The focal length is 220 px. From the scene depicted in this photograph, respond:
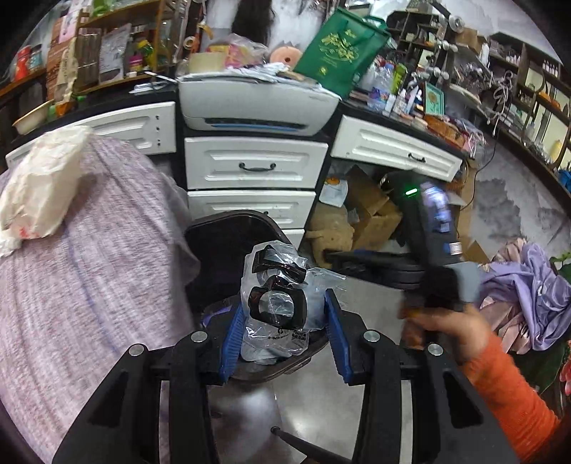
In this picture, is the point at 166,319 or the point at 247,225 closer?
the point at 166,319

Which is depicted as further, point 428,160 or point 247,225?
point 428,160

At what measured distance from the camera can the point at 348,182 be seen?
3.676 ft

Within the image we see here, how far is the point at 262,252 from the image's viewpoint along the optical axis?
12.6 centimetres

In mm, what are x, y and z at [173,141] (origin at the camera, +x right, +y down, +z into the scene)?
(-305, -263, 492)

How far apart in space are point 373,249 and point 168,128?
1.168 m

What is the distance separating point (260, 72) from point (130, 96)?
35.3cm

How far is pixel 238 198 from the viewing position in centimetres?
68.8

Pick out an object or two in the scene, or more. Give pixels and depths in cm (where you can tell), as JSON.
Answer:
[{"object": "purple knitted cloth", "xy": [89, 268]}, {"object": "dark trash bin", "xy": [218, 236], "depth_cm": 43.3}, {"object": "white crumpled bag", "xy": [39, 189]}, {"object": "printer", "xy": [257, 104], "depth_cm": 45.9}]

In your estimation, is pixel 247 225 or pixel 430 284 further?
pixel 247 225

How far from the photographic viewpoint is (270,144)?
58.8 cm

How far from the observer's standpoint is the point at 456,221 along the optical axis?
120.8 cm

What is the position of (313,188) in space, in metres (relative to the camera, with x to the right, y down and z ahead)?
(0.093, -0.179, 0.752)

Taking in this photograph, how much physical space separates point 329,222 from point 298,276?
2.827 feet

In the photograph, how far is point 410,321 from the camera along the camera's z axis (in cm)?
16.9

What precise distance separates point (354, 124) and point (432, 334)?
2.072 feet

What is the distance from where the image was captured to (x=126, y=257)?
128 mm

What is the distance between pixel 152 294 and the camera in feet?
0.381
